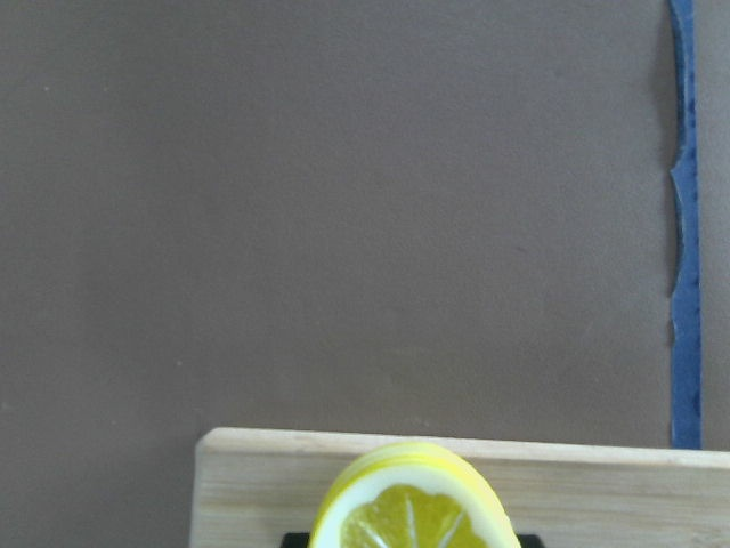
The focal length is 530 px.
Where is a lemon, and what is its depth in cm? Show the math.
Position in the image: (408, 493)
Opposite edges: (326, 494), (495, 494)
Size in the image = 495 - 326 = 169 px
True size ≈ 4.3 cm
Distance from the camera = focal length · true size / size in the image = 530 · 4.3 / 169 = 13.5 cm
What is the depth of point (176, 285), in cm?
18.0
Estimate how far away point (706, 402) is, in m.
0.177
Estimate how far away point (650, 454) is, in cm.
16.3
